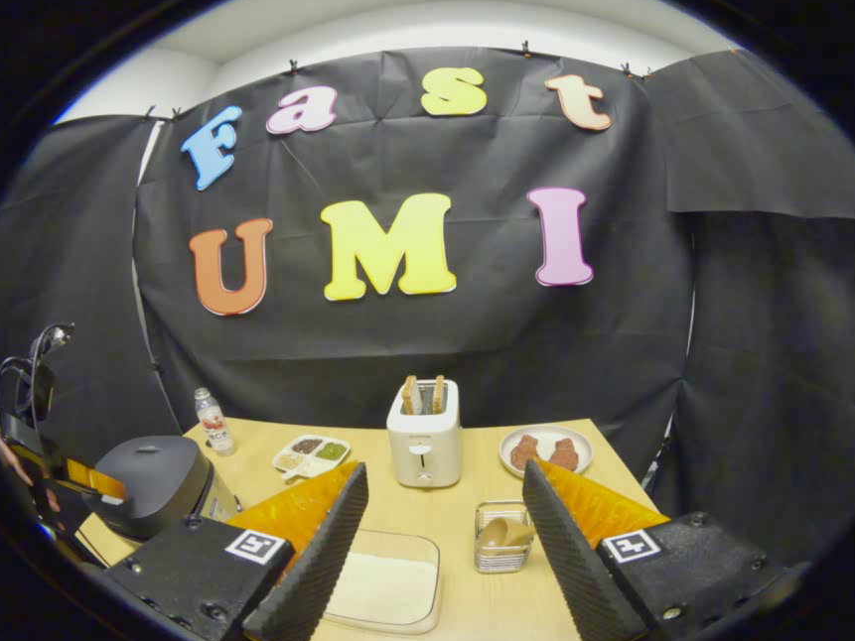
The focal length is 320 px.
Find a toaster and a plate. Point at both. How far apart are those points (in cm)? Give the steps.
Toaster: at (421, 432), depth ≈ 51.0 cm
Plate: at (548, 434), depth ≈ 67.4 cm
Offset across the image ≈ 28.6 cm
Depth offset = 67.4 - 51.0 = 16.4 cm
Distance = √(offset across the image² + depth offset²) = √(28.6² + 16.4²) = 33.0 cm
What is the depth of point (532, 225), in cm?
79.6
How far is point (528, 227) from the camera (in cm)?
79.8
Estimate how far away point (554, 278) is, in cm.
81.8
